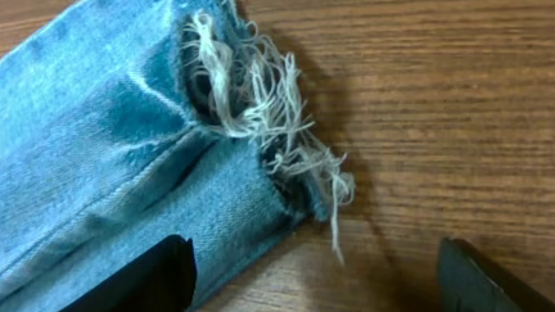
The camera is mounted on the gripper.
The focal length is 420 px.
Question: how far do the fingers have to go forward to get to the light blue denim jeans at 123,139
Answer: 1.8 inches

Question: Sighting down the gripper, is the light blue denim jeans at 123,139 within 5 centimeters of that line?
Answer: no

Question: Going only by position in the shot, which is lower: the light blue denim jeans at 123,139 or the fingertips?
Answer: the fingertips

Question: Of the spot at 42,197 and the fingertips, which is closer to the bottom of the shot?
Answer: the fingertips

